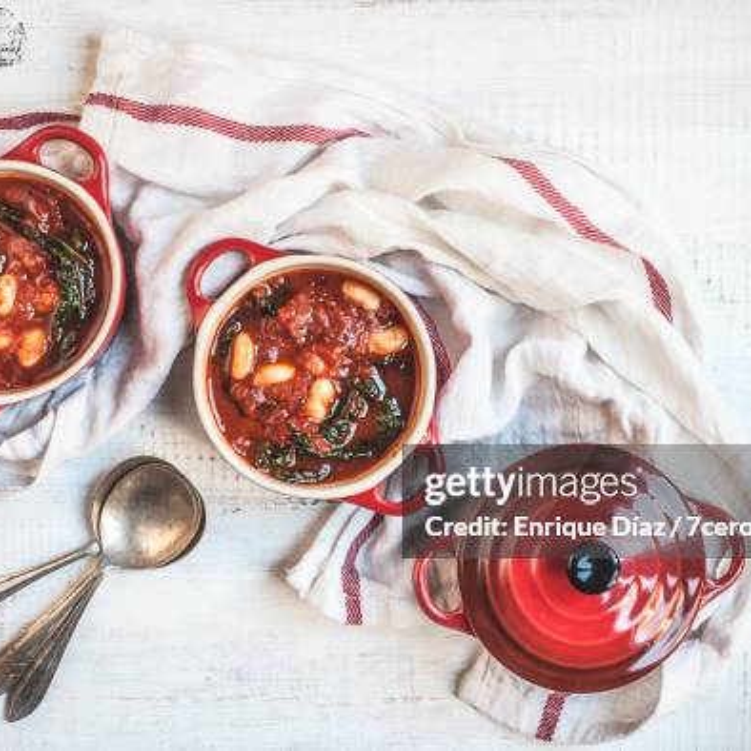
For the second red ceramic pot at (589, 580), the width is one hundred thirty-two millimetres.
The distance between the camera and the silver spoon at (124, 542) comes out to eight hundred nine millimetres.
